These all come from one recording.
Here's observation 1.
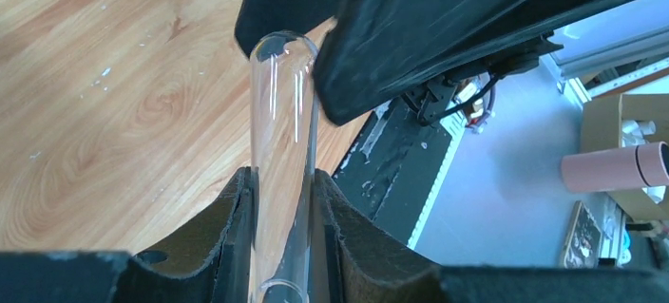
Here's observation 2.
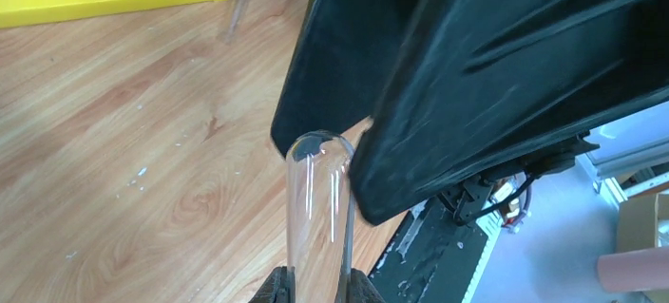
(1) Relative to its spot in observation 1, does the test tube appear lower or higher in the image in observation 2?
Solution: lower
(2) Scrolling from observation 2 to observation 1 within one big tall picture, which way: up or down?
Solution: down
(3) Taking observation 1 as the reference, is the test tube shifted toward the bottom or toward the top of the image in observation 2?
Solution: toward the bottom
